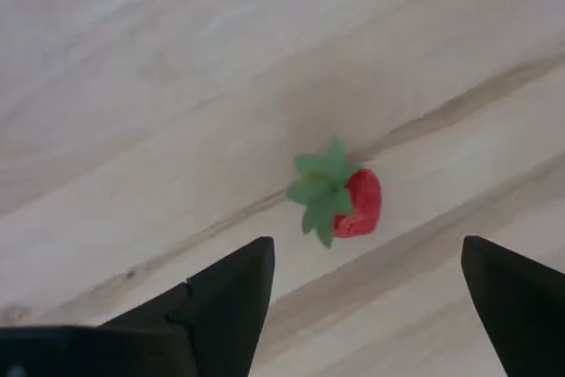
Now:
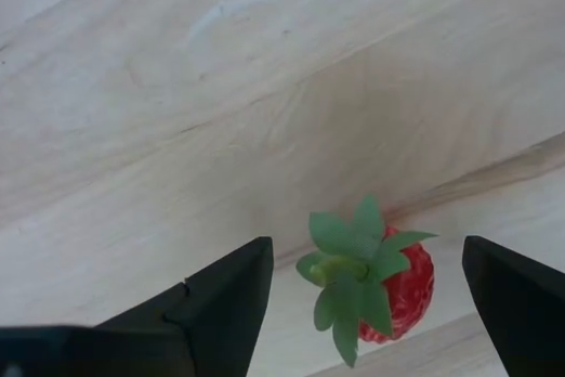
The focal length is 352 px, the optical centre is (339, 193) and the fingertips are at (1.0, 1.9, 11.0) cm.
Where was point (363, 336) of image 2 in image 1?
[336, 230]
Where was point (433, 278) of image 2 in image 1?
[380, 193]
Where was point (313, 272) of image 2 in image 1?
[299, 197]
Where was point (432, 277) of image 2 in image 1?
[380, 192]
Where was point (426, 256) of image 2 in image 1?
[374, 176]
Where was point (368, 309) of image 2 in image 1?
[338, 207]
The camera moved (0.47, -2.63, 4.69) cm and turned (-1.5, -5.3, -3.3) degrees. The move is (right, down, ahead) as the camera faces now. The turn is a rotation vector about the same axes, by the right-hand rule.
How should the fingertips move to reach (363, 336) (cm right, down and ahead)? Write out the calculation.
In image 1: (336, 230)
Lens distortion: small
With the camera's turn undone = (336, 230) rotated by (1.5, 5.3, 3.3) degrees = (367, 222)
Disparity in y = 222 - 336 = -114 px
Pixels from centre = 222 - 193 = 29 px
Depth = (focal length * move down - pixels from centre * move ahead) / disparity = (352 * (-2.63) - 29 * 4.69) / (-114) = (-925.76 - 136.01) / (-114) = -1061.77 / (-114) = 9.3 cm
Right of the camera = (x - centre x) * depth / focal length = (363 - 339) * 9.3 / 352 = 0.6 cm
Down from the camera = (y - centre y) * depth / focal length = (336 - 193) * 9.3 / 352 = 3.8 cm
From the fingertips = (right, down, depth) - fingertips = (0.6, 3.8, 9.3) - (1.0, 1.9, 11.0) = (-0.4, 1.9, -1.7) cm
Would the fingertips close on that exact spot? maybe
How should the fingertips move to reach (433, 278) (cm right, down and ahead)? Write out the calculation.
In image 1: (380, 193)
Lens distortion: small
With the camera's turn undone = (380, 193) rotated by (1.5, 5.3, 3.3) degrees = (414, 187)
Disparity in y = 187 - 278 = -91 px
Pixels from centre = 187 - 193 = -6 px
Depth = (focal length * move down - pixels from centre * move ahead) / disparity = (352 * (-2.63) - (-6) * 4.69) / (-91) = (-925.76 - (-28.14)) / (-91) = -897.62 / (-91) = 9.9 cm
Right of the camera = (x - centre x) * depth / focal length = (433 - 339) * 9.9 / 352 = 2.6 cm
Down from the camera = (y - centre y) * depth / focal length = (278 - 193) * 9.9 / 352 = 2.4 cm
From the fingertips = (right, down, depth) - fingertips = (2.6, 2.4, 9.9) - (1.0, 1.9, 11.0) = (1.6, 0.5, -1.1) cm
Would the fingertips close on that exact spot? yes
